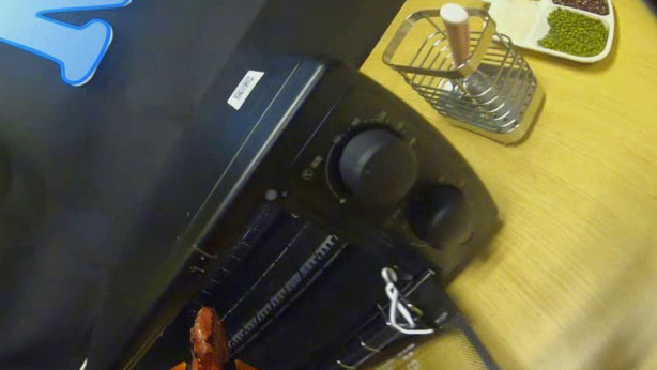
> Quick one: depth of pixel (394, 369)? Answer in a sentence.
From the viewpoint of this photo, pixel (394, 369) is 23.4 centimetres away.
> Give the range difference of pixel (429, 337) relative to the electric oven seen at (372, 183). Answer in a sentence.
How much farther pixel (429, 337) is than the electric oven seen at (372, 183) from the camera: 7.8 centimetres.
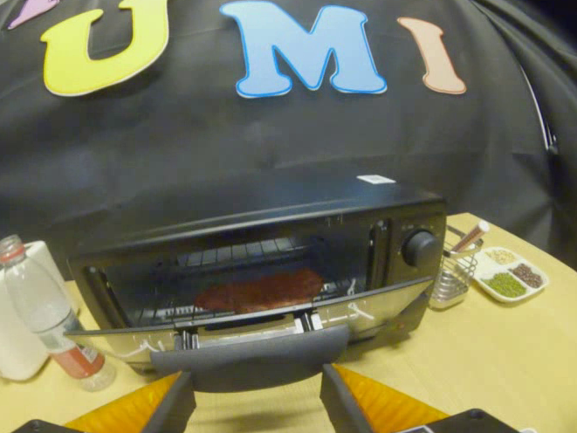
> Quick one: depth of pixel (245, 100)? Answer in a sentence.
From the viewpoint of this photo, pixel (245, 100) is 56.4 centimetres away.
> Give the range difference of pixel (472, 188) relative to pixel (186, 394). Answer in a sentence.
How much farther pixel (472, 188) is than pixel (186, 394) from the camera: 69.2 centimetres.
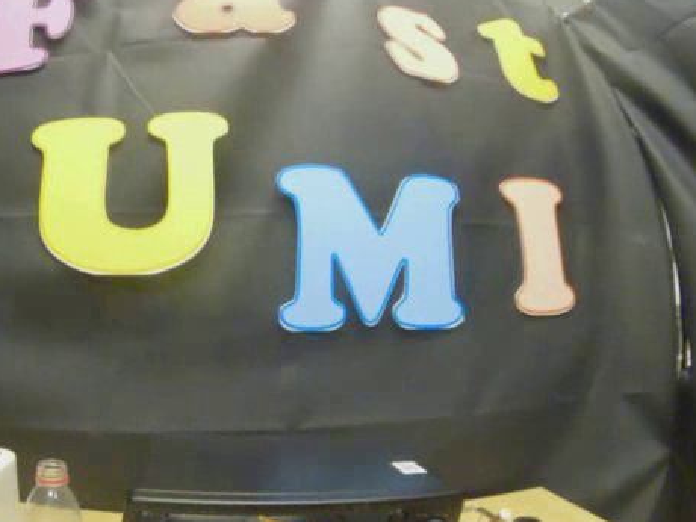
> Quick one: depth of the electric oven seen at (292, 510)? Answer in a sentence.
From the viewpoint of this photo, the electric oven seen at (292, 510) is 40.8 centimetres away.
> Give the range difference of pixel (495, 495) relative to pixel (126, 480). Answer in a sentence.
How much farther pixel (495, 495) is than pixel (126, 480) from the camera: 24.6 centimetres.
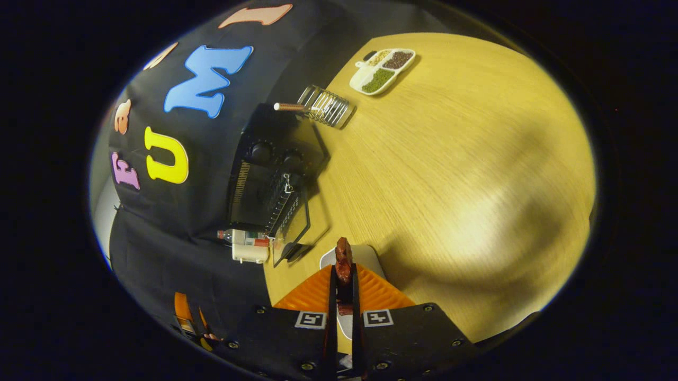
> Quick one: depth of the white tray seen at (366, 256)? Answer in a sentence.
From the viewpoint of this photo, the white tray seen at (366, 256) is 17.4 centimetres away.
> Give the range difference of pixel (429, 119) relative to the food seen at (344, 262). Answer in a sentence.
How much farther pixel (429, 119) is than the food seen at (344, 262) from the camera: 4.4 centimetres.
